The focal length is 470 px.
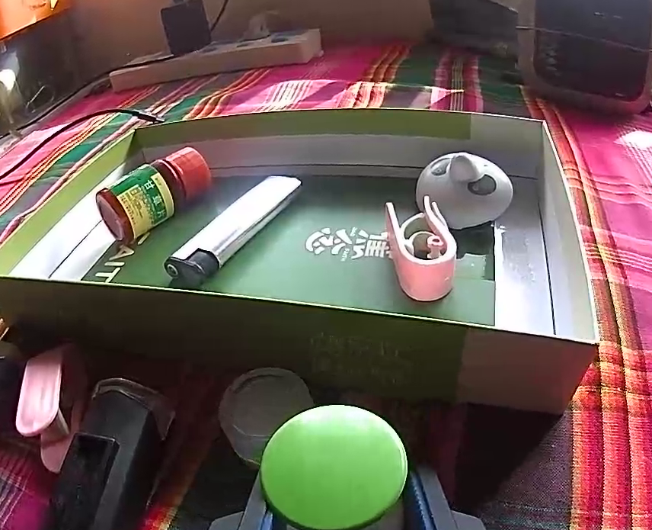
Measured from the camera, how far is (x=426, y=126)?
9.14 inches

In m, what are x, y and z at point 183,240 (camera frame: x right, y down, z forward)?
(-0.070, -0.014, 0.224)

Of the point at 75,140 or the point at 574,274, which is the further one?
the point at 75,140

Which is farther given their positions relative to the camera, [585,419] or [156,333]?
[156,333]

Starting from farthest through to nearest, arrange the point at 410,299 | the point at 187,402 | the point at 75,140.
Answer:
the point at 75,140
the point at 410,299
the point at 187,402

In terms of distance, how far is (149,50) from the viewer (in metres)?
0.61

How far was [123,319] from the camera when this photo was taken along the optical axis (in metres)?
0.15

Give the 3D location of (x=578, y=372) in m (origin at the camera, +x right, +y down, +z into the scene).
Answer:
(0.071, 0.028, 0.116)

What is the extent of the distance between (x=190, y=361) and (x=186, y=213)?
0.351 ft

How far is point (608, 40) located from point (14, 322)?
427mm

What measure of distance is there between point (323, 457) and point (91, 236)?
0.678 ft

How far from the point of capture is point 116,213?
0.696 feet

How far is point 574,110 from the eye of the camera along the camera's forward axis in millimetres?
331

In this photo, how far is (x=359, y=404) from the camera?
142 mm

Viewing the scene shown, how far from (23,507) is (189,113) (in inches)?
13.10

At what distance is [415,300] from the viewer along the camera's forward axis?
0.17 m

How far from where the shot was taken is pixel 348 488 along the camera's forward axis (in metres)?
0.09

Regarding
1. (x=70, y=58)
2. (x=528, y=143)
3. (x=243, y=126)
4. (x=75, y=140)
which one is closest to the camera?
(x=528, y=143)

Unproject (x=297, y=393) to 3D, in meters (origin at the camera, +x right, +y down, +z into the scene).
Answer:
(-0.008, 0.036, 0.129)

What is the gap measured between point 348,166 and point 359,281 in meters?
0.09

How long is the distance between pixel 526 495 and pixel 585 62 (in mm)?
340

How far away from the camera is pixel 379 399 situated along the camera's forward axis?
143mm

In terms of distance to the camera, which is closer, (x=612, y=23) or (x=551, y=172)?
(x=551, y=172)
